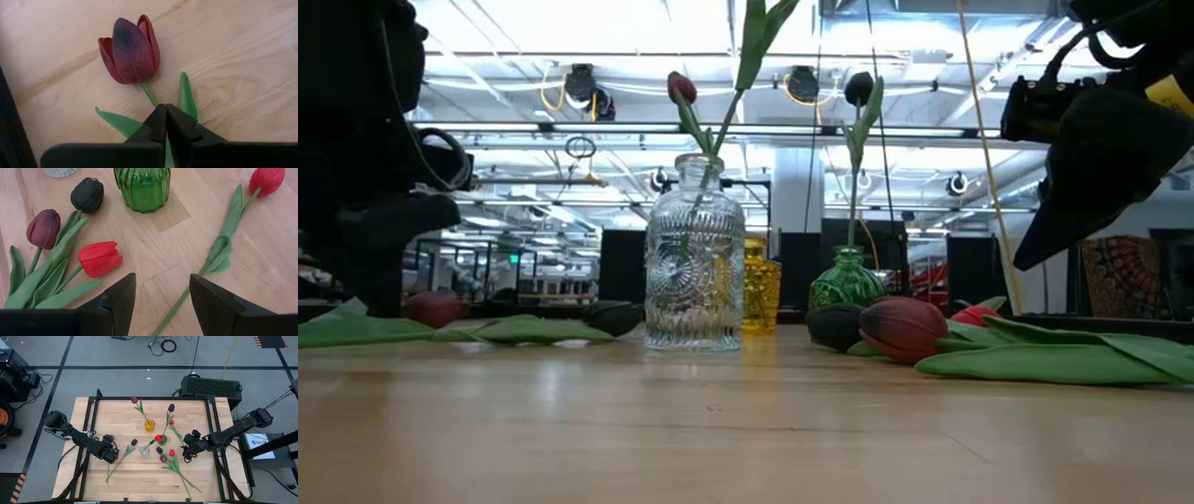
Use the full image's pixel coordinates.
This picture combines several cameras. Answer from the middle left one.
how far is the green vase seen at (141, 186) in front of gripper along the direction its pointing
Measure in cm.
7.8
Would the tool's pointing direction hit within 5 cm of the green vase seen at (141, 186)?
no
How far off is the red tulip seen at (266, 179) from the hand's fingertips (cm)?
17.8
